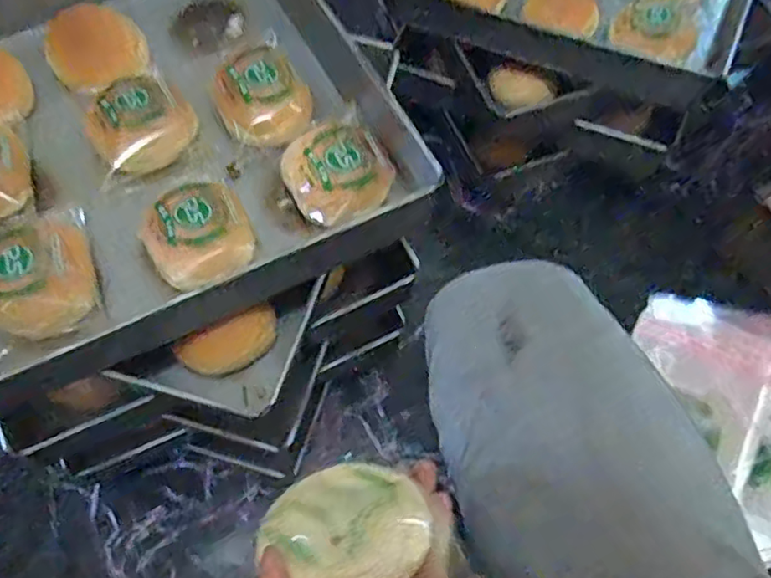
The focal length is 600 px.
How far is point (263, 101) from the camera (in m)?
0.53
